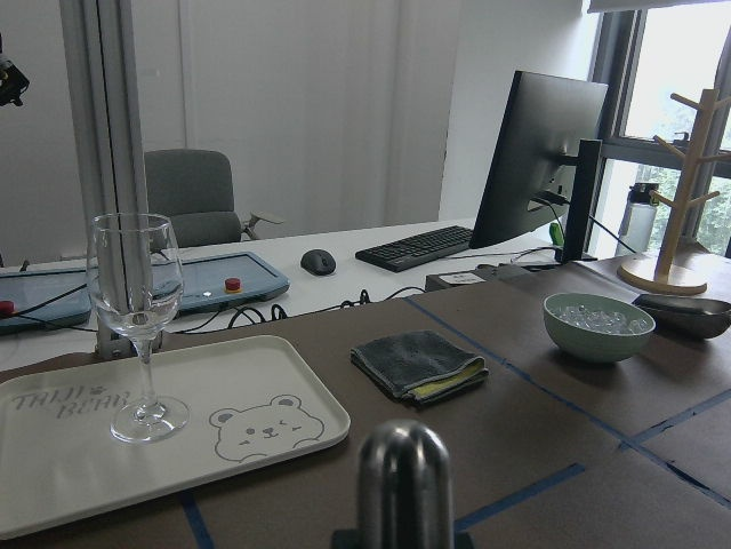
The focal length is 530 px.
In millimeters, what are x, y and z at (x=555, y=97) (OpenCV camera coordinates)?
(363, -344, 1017)

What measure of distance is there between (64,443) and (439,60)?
218.2 centimetres

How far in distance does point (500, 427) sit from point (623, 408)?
15.0 cm

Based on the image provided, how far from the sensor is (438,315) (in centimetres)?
79.0

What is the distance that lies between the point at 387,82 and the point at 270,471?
2.35m

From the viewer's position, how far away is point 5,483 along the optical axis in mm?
422

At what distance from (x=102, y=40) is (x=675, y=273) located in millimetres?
998

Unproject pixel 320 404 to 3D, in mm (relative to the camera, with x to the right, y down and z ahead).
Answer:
(-47, 131, 550)

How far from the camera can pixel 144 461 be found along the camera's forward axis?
45.5 cm

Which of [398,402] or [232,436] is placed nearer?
[232,436]

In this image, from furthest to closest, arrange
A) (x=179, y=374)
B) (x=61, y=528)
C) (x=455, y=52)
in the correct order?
(x=455, y=52), (x=179, y=374), (x=61, y=528)

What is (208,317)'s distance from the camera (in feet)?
3.18

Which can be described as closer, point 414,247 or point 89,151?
point 89,151

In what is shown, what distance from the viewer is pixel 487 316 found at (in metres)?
0.80

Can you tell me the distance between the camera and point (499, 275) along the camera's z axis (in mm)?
1083

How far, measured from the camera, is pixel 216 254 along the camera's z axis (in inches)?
50.02

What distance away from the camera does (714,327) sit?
2.404 ft

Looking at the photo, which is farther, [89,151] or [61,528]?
[89,151]

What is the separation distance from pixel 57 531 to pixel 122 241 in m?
0.22

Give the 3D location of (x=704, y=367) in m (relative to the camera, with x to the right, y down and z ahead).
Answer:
(0.434, 0.116, 0.680)

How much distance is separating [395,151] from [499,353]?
6.664 ft

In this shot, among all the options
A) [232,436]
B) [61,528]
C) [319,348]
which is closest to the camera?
[61,528]

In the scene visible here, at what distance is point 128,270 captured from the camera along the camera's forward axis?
0.43 metres
